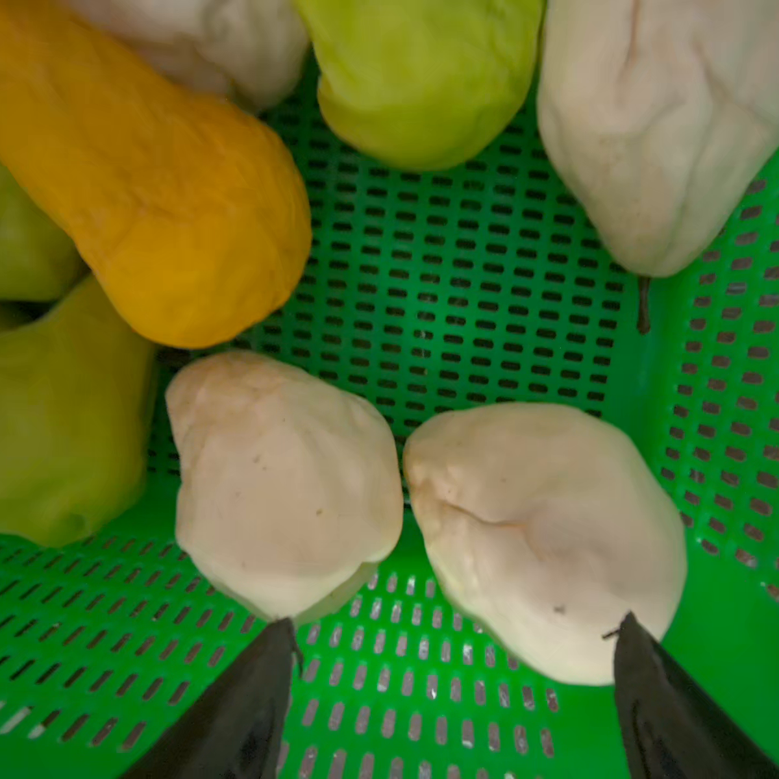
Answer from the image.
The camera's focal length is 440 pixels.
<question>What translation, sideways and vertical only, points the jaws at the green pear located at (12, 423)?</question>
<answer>Left by 0.115 metres / up by 0.030 metres</answer>
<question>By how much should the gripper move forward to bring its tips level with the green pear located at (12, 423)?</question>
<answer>0.035 metres</answer>
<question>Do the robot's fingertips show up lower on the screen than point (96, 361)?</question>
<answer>Yes</answer>
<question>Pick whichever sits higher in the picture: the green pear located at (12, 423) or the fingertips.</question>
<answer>The green pear located at (12, 423)</answer>
